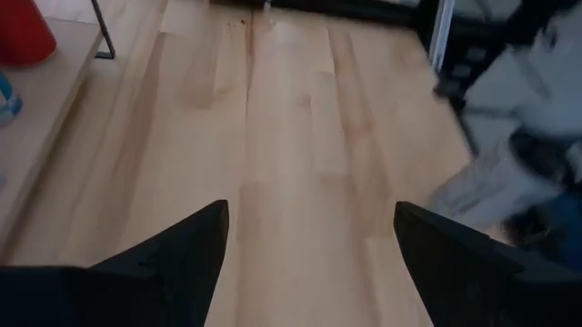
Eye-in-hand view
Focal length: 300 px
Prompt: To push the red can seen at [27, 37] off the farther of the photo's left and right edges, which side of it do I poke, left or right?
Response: Left.

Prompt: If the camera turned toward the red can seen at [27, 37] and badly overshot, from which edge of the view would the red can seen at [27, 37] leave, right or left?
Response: Right.

